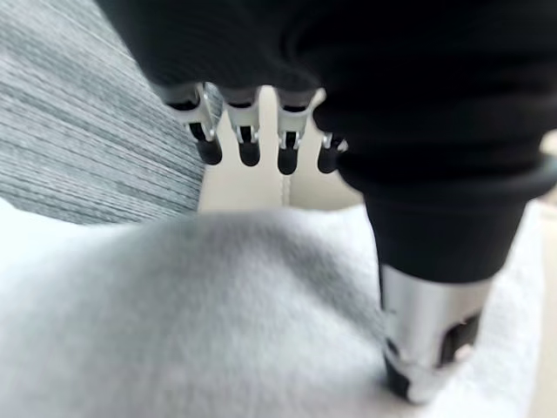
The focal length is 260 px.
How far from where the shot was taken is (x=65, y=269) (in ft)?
0.315

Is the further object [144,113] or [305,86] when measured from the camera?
[144,113]

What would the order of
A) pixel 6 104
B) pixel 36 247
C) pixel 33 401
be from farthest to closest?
pixel 6 104 > pixel 36 247 > pixel 33 401

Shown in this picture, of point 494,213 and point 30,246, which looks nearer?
point 494,213

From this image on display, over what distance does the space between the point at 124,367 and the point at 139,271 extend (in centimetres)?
2.9

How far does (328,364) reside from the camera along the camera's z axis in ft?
0.222

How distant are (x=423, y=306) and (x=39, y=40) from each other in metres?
0.444

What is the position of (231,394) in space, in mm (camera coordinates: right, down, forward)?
(-13, 41, 62)

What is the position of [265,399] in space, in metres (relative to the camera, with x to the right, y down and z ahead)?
(-0.005, 0.042, 0.061)

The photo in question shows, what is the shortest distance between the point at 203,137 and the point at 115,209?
24.7 centimetres

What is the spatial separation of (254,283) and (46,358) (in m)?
0.060

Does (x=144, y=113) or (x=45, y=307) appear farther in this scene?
(x=144, y=113)

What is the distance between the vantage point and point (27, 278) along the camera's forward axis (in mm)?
99

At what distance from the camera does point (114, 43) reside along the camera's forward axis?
351mm

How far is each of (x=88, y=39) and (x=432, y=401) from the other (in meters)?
0.475

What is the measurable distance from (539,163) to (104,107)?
1.375 ft

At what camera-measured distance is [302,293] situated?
3.26 inches

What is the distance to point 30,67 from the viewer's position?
0.924 feet

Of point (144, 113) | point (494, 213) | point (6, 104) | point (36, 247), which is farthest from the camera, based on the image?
point (144, 113)

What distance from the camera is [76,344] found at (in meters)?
0.076

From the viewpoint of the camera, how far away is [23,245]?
118mm

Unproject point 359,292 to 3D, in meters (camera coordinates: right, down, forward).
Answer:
(0.023, 0.023, 0.082)

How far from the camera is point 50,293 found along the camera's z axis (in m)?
0.088
